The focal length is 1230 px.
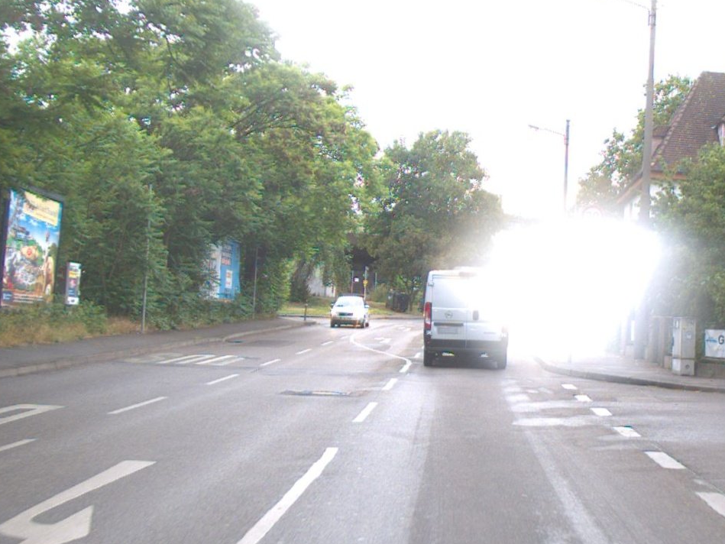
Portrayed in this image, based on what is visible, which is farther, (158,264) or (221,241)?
(221,241)

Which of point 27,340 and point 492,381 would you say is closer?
point 492,381

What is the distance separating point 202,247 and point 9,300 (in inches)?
596

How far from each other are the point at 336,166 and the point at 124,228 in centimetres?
1874

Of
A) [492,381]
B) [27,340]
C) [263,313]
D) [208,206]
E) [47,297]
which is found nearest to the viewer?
[492,381]

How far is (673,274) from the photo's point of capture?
110 ft

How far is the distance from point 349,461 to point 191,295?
3128cm

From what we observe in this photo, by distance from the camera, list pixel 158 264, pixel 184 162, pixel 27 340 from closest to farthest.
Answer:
pixel 27 340 < pixel 158 264 < pixel 184 162

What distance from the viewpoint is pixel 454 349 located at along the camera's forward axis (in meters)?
28.5

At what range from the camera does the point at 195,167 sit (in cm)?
4045

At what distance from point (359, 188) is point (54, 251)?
25.6 m

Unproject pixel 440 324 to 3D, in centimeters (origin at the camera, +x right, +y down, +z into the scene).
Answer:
(180, 116, 2850)

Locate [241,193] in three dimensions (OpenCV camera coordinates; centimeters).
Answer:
(-376, -234, 3957)

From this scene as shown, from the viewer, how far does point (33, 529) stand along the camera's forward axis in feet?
27.7

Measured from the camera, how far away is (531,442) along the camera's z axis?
46.4 ft

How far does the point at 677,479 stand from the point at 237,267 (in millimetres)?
43979

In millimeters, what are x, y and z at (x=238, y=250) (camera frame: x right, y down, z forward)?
(-5289, -860, 53943)

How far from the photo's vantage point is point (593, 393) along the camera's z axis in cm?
2260

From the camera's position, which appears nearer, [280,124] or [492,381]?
[492,381]

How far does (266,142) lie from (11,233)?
21.9 m

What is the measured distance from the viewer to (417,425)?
1600cm

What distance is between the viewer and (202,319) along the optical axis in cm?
4441

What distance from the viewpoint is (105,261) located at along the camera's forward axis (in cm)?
3586
